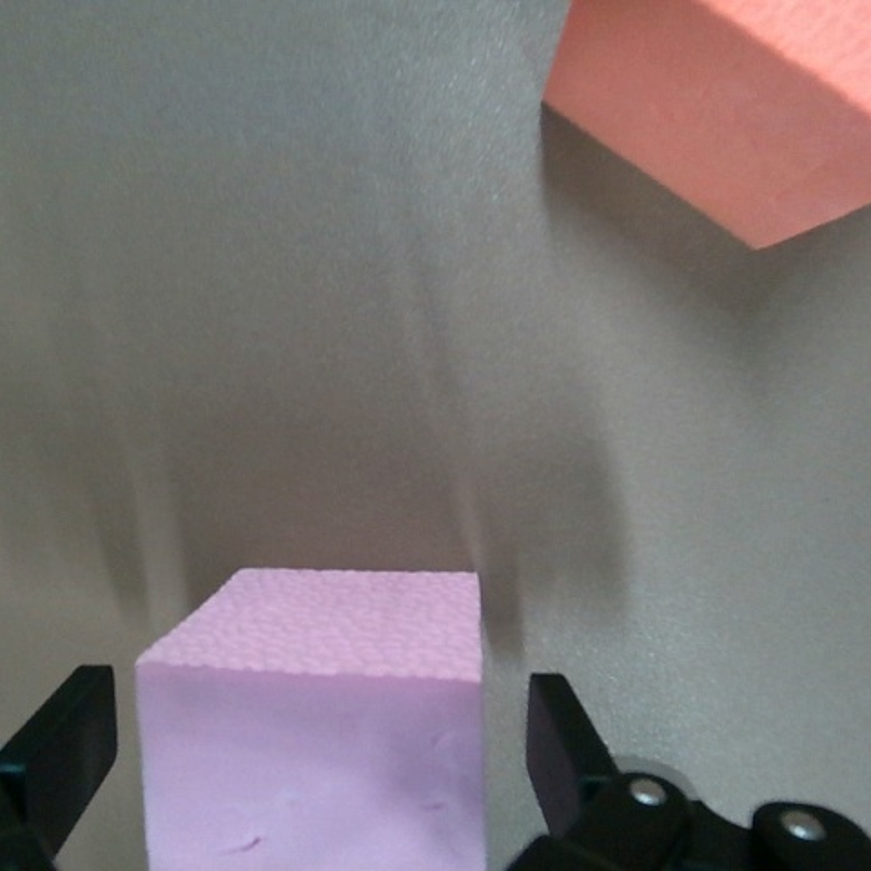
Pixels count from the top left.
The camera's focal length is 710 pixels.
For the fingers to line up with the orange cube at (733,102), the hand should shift 7.0cm right.
